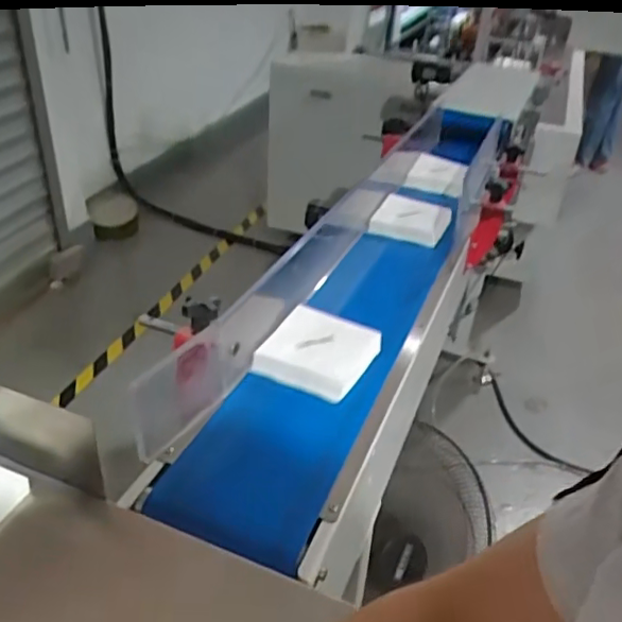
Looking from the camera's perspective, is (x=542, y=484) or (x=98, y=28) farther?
(x=98, y=28)

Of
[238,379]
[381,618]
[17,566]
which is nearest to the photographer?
[381,618]

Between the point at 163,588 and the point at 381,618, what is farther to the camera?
the point at 163,588

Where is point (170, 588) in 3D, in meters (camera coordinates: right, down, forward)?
(-0.116, 0.230, 0.524)

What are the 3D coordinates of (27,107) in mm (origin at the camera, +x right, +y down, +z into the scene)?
(-923, -661, 2060)

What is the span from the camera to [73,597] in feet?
1.68

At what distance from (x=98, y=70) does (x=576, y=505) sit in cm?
263.5

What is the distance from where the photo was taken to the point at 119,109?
2597 millimetres

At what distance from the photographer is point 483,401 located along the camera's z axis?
193.6 cm

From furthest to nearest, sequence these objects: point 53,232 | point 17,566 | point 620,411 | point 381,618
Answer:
point 53,232 > point 620,411 > point 17,566 > point 381,618

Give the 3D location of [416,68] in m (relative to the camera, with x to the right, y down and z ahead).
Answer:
(0.330, -0.758, 1.980)

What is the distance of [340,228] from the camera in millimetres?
1020

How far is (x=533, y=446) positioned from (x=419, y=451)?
31.83 inches

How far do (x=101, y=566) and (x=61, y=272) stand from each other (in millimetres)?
1961

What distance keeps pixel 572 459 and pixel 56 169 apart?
80.06 inches

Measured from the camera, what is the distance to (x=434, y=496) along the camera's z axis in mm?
1225

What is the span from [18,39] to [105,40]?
624mm

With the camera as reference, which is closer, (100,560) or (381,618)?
(381,618)

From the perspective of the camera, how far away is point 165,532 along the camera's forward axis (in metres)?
0.55

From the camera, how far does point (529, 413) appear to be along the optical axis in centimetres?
193.3

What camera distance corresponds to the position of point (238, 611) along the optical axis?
524mm

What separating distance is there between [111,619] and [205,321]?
0.31 meters

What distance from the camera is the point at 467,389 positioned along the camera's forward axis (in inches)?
81.85
